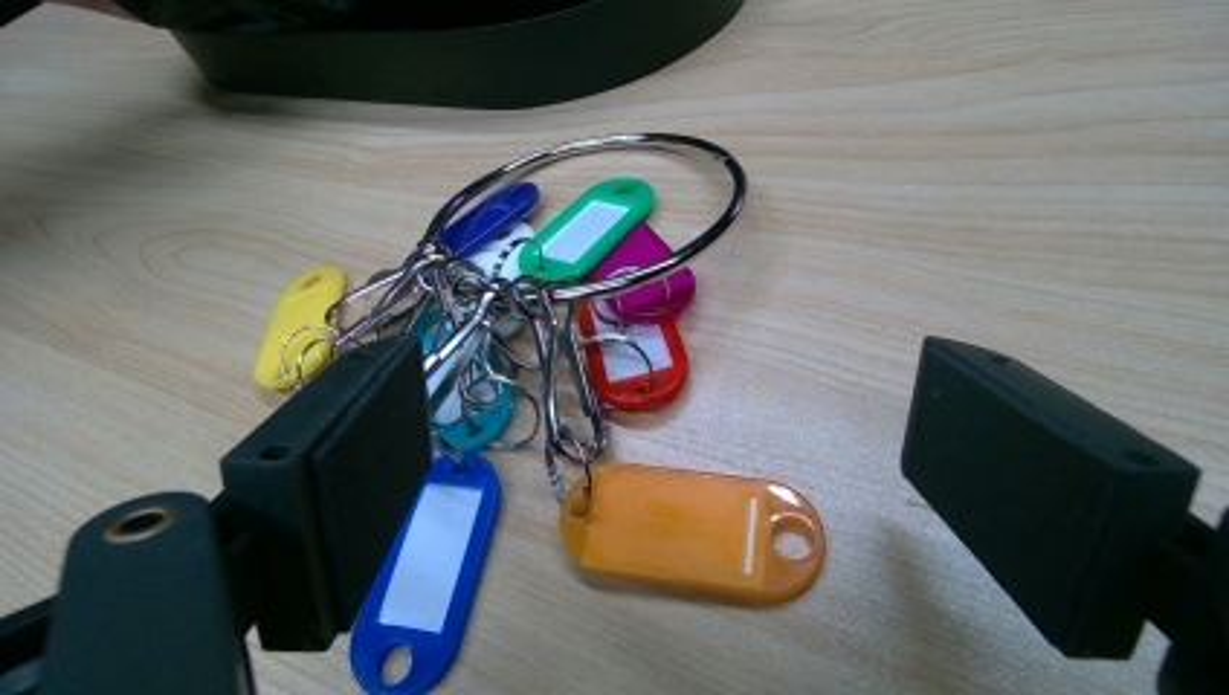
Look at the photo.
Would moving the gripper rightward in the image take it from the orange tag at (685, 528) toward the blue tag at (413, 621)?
No
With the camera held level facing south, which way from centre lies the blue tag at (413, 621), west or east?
East
